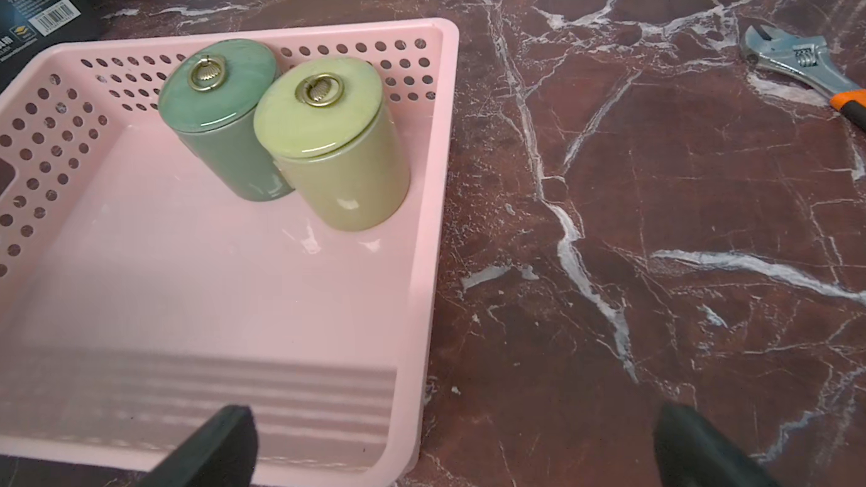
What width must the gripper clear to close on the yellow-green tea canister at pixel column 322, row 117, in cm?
7.3

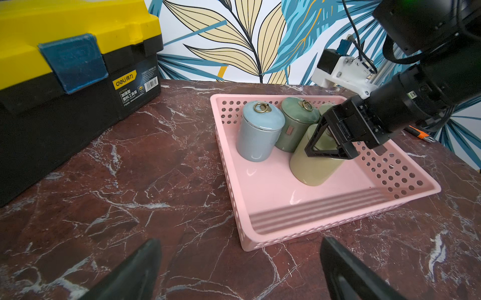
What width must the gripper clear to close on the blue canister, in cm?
7.1

